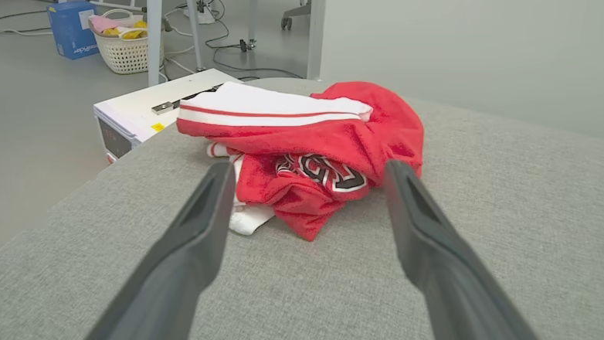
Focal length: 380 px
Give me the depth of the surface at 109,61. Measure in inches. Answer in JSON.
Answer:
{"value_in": 51.0}
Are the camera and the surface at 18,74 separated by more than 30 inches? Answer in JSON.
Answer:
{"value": true}
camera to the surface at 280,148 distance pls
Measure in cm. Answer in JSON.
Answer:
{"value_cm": 26.5}
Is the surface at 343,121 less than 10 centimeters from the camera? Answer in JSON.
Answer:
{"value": false}
